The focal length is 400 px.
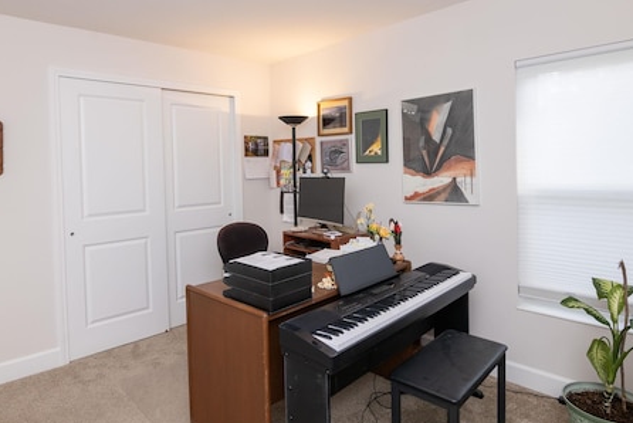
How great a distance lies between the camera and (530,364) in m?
2.51

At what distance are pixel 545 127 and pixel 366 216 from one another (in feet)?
4.14

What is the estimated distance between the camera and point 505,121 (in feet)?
7.95

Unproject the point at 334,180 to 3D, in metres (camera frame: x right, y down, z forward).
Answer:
(0.14, -0.25, 3.18)

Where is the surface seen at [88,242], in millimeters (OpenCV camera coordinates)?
(-1718, 221, 3025)

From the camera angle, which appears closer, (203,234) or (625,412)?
(625,412)

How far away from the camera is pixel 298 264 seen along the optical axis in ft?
5.92

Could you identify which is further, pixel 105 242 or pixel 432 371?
pixel 105 242

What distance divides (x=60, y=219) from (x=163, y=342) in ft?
4.07

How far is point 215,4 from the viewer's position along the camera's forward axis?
8.03 ft

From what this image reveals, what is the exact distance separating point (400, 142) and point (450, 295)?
1249 mm

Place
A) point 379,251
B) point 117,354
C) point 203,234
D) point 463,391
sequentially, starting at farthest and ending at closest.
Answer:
point 203,234 > point 117,354 > point 379,251 > point 463,391

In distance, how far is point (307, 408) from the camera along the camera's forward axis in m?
1.56

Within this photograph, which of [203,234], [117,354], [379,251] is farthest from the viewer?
[203,234]

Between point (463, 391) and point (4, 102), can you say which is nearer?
point (463, 391)

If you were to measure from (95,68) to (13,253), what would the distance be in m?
1.43

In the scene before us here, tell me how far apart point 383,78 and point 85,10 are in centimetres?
210

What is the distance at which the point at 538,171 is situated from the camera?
2.39 metres

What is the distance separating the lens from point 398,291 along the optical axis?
6.73ft

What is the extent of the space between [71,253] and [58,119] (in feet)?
3.19

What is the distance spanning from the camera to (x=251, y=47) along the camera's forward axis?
3.37m

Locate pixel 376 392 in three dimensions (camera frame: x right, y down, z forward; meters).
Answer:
(0.37, 1.09, 2.53)

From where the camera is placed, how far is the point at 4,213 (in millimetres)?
2649
